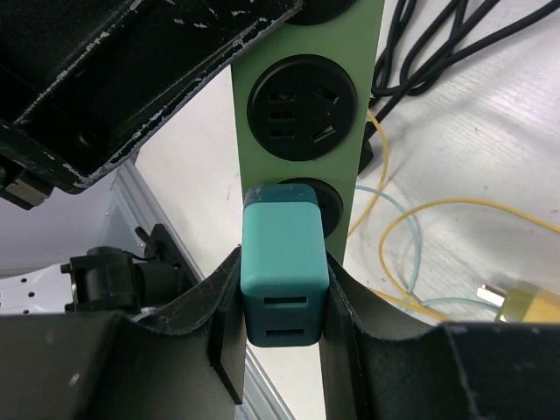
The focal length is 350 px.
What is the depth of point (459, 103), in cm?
26.5
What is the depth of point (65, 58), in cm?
8.7
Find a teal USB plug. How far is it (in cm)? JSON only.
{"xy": [284, 270], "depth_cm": 10.0}
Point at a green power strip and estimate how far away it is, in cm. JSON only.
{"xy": [345, 39], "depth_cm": 10.4}
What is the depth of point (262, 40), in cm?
10.1
